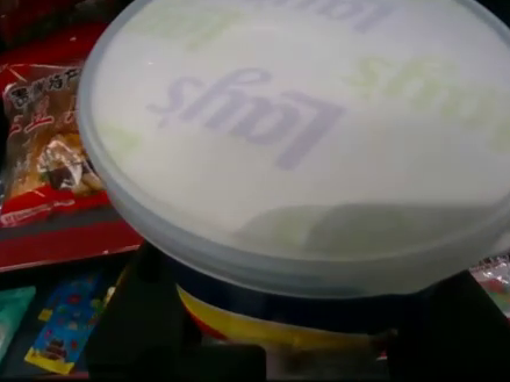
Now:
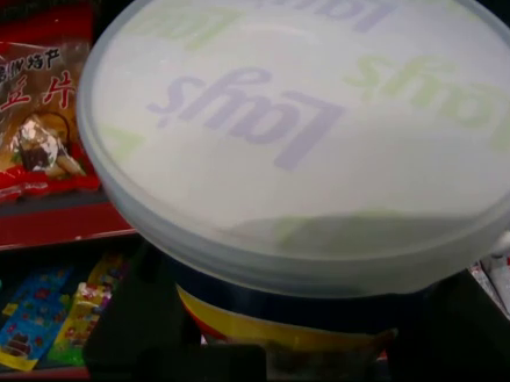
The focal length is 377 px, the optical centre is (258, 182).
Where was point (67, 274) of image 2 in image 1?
[97, 279]
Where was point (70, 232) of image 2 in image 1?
[97, 247]
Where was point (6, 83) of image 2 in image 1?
[29, 104]
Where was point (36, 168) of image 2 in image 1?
[63, 186]
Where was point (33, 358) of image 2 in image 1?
[69, 361]
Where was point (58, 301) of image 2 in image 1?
[89, 305]
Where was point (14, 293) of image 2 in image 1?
[48, 298]
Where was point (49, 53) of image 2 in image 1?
[68, 73]
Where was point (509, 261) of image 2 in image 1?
out of view
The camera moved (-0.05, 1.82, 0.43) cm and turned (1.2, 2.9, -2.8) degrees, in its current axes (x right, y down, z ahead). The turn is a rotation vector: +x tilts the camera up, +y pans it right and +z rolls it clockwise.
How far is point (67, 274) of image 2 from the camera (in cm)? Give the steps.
In image 1: (97, 279)
Lens distortion: small
With the camera's turn undone = (97, 279) rotated by (-1.2, -2.9, 2.8) degrees = (68, 281)
Disparity in y = 281 - 274 = 7 px, too small to triangulate
Depth: about 83.1 cm
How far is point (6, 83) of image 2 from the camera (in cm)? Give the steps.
In image 1: (29, 104)
Lens distortion: too large to triangulate
Depth: about 45.4 cm
